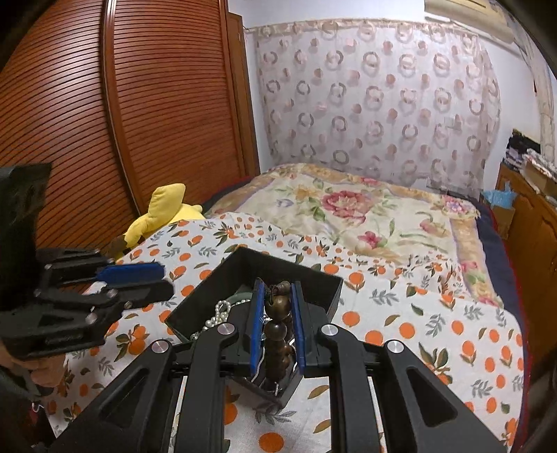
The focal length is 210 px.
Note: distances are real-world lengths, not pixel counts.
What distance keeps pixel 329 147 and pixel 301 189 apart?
1013 mm

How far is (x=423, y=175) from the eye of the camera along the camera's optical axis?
1554 mm

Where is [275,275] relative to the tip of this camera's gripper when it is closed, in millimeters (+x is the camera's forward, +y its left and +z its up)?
(112, 3, -9)

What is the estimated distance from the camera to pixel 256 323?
0.09 m

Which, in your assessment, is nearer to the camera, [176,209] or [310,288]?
[310,288]

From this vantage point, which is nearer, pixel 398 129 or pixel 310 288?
pixel 310 288

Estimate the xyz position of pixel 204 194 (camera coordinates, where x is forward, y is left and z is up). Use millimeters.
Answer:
(1069, 383, 215)

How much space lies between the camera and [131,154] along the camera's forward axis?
649 mm

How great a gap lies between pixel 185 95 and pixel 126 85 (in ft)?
1.04

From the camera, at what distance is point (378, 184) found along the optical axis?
1141 millimetres

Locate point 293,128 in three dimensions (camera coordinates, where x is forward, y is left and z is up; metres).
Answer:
(1.939, -0.163, 1.053)

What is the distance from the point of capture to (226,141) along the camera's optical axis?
1.11 metres

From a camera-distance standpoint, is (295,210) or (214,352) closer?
(214,352)

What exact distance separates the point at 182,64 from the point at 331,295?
110.1 centimetres

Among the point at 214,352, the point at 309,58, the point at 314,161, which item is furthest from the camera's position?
the point at 314,161

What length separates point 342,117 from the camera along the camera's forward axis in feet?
5.45

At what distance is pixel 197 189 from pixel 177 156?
21.6 centimetres

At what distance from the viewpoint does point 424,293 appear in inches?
8.90

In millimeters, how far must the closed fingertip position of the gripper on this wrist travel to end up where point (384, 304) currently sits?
170

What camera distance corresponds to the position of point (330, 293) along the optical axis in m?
0.21

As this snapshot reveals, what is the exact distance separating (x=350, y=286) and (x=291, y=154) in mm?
2062

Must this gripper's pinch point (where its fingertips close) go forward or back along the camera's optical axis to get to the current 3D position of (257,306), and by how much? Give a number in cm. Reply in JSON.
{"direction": "back", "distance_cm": 3.2}

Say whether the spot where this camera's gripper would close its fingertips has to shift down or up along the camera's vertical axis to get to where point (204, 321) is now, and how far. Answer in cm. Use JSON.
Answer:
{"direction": "down", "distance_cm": 6.3}

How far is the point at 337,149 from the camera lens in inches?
72.88

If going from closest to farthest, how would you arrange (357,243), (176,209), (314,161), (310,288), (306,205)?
(310,288), (176,209), (357,243), (306,205), (314,161)

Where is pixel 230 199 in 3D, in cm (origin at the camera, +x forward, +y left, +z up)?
(102.8, 23.0, 17.3)

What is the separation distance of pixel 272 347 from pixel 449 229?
3.330 feet
